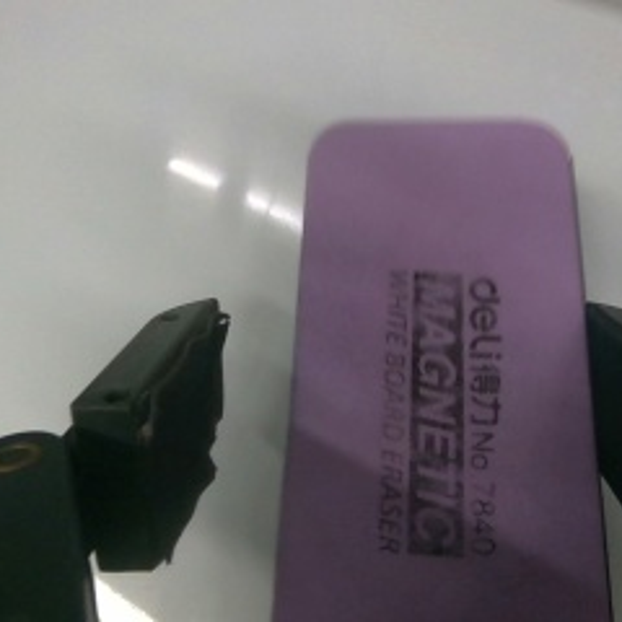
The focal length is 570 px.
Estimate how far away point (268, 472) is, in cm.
12.0
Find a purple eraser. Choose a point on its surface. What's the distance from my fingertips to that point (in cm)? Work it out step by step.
Where the fingertips would meet: pixel (385, 343), depth ~ 11.2 cm
Purple eraser: pixel (444, 501), depth ~ 9.4 cm
Ahead = object depth - fingertip depth = 9.4 - 11.2 = -1.8 cm
Right of the fingertips ~ 0.8 cm
Down from the fingertips ~ 2.5 cm
Straight-line distance = sqrt(ahead**2 + right**2 + down**2) = sqrt((-1.8)**2 + 0.8**2 + 2.5**2) = 3.2 cm
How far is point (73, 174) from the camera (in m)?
0.15
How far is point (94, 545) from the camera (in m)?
0.07
